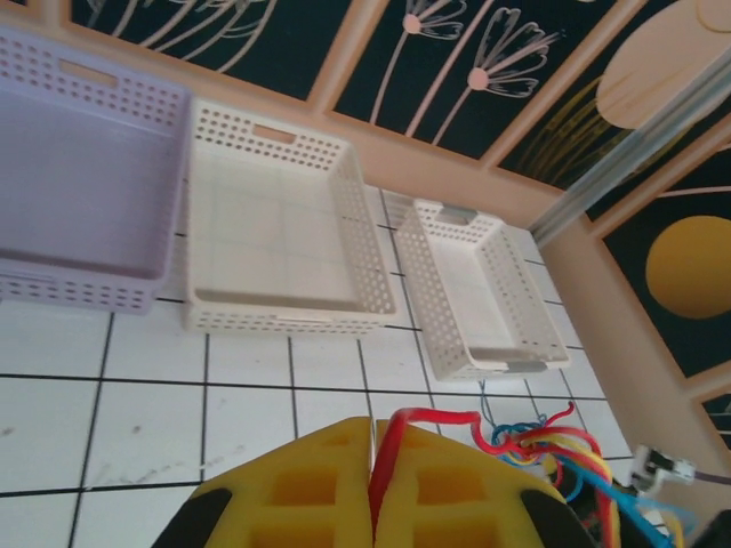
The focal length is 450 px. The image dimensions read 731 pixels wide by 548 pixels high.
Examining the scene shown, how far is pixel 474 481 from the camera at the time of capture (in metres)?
0.07

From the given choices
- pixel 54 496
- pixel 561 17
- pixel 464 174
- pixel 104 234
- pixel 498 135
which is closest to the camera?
pixel 54 496

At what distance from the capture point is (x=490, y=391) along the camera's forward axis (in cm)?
68.0

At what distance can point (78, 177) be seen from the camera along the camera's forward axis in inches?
21.60

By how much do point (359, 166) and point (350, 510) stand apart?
0.68m

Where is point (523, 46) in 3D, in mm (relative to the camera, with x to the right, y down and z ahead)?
(240, -345, 670)

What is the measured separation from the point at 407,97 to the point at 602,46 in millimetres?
311

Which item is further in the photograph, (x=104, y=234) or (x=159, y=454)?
(x=104, y=234)

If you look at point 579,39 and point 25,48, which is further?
point 579,39

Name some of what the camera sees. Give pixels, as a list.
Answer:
- red cable (392, 440)

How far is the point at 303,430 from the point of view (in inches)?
19.95

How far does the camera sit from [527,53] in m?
0.68

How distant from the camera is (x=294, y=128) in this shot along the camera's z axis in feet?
2.25

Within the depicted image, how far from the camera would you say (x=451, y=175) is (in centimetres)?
86.8

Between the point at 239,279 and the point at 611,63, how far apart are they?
26.51 inches

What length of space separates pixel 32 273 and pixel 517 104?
721 millimetres

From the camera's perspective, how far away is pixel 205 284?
1.796 ft

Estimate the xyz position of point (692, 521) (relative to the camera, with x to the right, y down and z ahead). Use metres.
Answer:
(0.525, 0.390, 0.714)
